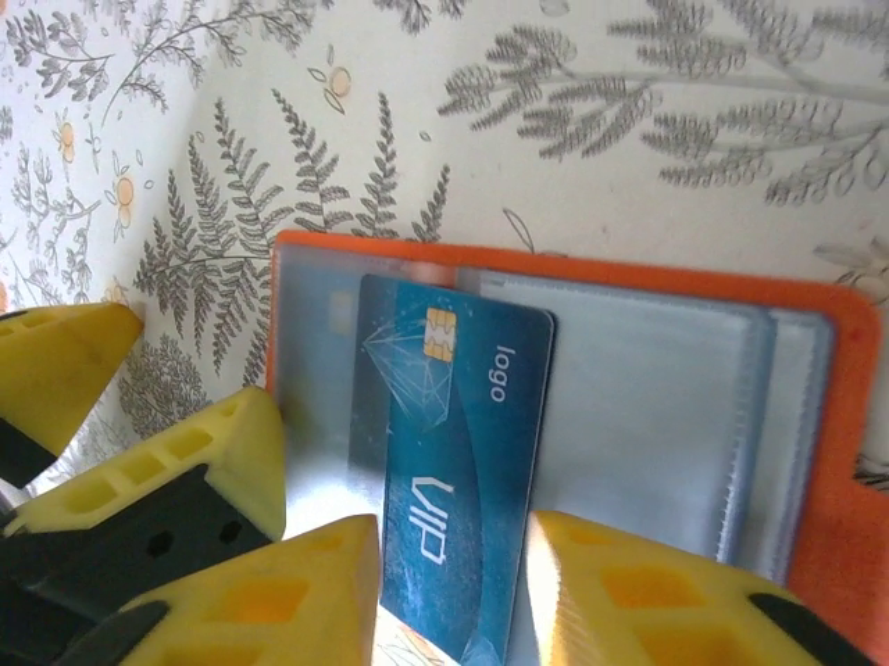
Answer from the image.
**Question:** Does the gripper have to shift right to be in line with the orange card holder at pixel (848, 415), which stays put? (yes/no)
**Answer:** Yes

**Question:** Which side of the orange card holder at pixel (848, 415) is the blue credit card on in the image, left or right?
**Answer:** Left

